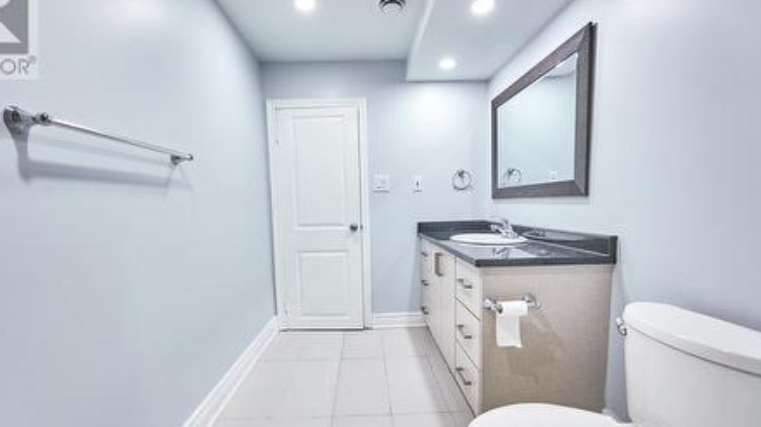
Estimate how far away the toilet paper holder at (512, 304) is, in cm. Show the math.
Endpoints: (485, 308), (539, 302)
Actual size ≈ 23.0 cm
Apparent size = √((539 − 485)² + (308 − 302)²) = 54 px
Focal length ≈ 320 px
Depth = focal length × actual size ÷ apparent size = 320 × 23.0 ÷ 54 = 136.3 cm
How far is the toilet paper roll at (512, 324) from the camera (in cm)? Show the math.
Endpoints: (511, 300), (511, 347)
Actual size ≈ 19.1 cm
Apparent size = 347 − 300 = 47 px
Depth = focal length × actual size ÷ apparent size = 320 × 19.1 ÷ 47 = 130.0 cm
